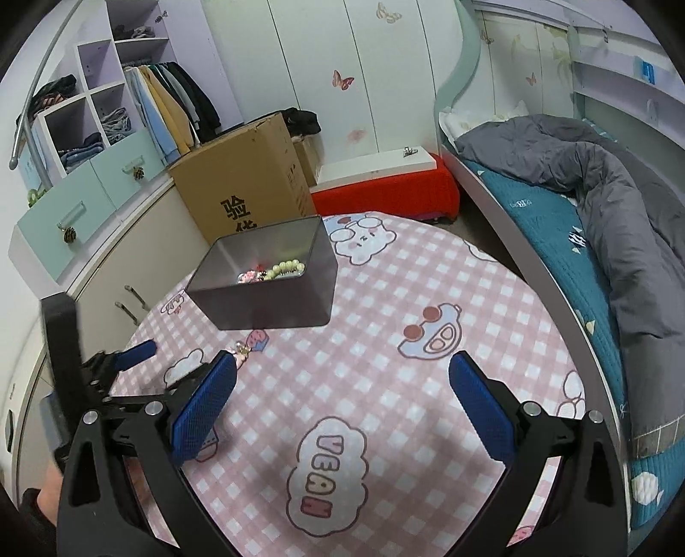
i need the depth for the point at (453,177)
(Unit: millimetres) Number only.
1237
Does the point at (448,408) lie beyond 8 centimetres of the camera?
yes
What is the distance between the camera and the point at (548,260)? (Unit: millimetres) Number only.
565
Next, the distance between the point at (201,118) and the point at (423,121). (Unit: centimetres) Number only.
124.2
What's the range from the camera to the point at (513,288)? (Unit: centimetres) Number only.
22.1
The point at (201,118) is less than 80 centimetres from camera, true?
no
